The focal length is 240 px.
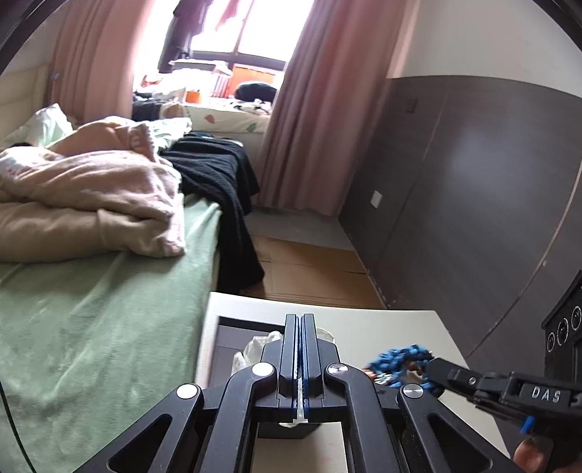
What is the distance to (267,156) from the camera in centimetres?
149.7

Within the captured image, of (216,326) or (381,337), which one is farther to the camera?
(381,337)

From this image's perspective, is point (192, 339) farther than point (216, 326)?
Yes

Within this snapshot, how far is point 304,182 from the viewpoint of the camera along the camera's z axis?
1.621m

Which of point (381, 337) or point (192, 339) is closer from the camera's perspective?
point (192, 339)

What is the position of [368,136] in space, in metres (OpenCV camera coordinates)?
(0.522, -0.693, 1.499)

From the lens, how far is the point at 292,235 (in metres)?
1.492

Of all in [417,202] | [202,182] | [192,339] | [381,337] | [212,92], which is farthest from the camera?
[212,92]

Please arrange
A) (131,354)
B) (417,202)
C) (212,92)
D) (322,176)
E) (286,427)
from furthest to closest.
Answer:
(212,92) → (322,176) → (417,202) → (131,354) → (286,427)

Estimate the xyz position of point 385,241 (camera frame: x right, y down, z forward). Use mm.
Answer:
(501, 22, 1223)

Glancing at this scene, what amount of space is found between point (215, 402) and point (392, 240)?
1.228 m

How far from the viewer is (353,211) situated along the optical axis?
163.2 cm

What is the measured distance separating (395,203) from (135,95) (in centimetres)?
211.2

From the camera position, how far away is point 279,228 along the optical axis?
1529mm

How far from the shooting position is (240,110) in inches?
57.98

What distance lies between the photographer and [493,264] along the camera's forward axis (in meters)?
0.570

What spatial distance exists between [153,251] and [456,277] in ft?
2.990

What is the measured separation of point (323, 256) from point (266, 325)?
1.143 meters

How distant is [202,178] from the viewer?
2.086ft

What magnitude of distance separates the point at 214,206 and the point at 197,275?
261 millimetres

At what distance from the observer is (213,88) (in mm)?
1917

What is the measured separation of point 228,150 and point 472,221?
105.3 centimetres

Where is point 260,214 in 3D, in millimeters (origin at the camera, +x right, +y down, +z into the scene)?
(-206, -147, 1626)
